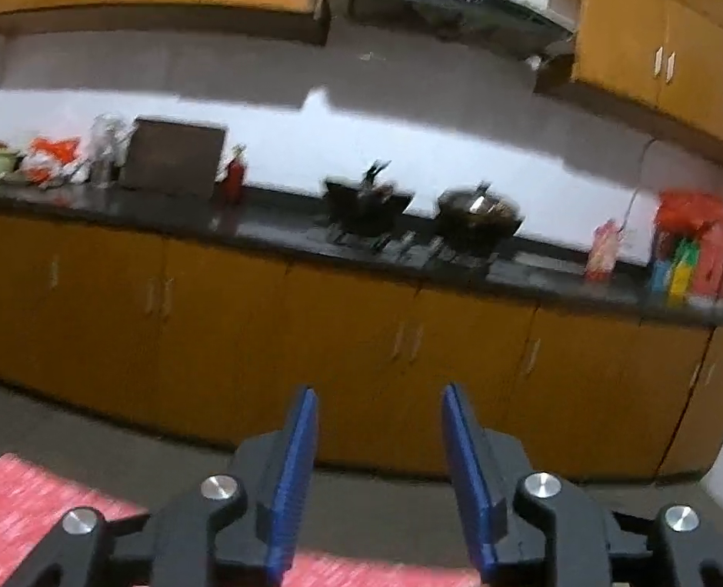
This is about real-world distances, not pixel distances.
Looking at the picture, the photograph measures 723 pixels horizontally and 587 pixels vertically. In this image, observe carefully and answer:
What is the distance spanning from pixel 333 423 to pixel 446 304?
525 mm

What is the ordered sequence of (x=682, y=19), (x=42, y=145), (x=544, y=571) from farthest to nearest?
1. (x=42, y=145)
2. (x=682, y=19)
3. (x=544, y=571)

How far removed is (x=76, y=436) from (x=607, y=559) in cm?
171.6

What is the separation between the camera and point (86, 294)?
1.348 metres

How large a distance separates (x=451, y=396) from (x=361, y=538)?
53.32 inches

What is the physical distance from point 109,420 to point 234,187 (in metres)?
1.013

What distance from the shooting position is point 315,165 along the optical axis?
6.016ft

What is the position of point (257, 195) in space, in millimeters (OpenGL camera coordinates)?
(-420, 393, -1839)

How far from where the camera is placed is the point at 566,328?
4.671ft

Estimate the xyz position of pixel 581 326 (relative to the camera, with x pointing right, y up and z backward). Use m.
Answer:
(0.718, -0.111, -1.424)

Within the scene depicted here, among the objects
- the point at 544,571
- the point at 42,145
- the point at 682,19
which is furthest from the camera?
the point at 42,145

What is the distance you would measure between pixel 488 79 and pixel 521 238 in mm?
687

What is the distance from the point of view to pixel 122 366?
1.417m

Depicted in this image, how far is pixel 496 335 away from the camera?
4.655 ft

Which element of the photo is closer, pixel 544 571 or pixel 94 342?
pixel 544 571

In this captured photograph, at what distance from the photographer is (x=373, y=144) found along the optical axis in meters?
1.821

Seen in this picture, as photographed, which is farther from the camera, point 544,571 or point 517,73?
point 517,73

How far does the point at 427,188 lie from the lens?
6.120 ft

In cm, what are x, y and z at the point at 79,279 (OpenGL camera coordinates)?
(-91.4, 4.0, -133.6)

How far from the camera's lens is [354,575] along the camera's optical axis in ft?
1.337

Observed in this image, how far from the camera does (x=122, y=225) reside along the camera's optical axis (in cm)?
130.0

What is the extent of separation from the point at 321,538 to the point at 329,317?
25.87 inches

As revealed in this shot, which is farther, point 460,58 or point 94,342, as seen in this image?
point 460,58
